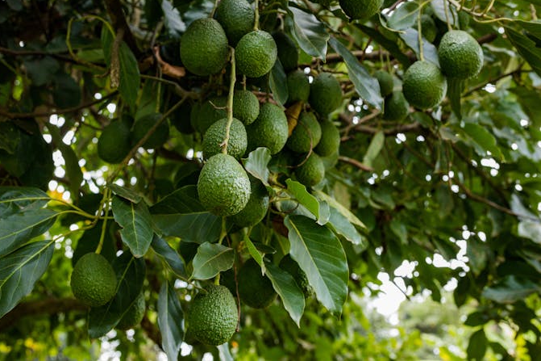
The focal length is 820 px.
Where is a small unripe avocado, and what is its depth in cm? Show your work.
Position in the image: (213, 316)
Edges: (206, 343), (219, 285)
Apparent span = √((219 - 206)² + (343 - 285)²) = 59 px
Actual span ≈ 8.3 cm
Depth = focal length × actual span / apparent span = 820 × 8.3 / 59 = 115.4 cm
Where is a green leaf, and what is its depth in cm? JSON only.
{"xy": [2, 235], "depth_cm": 120.7}
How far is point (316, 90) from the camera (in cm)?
141.2
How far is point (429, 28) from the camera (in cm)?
150.2
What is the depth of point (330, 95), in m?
1.399
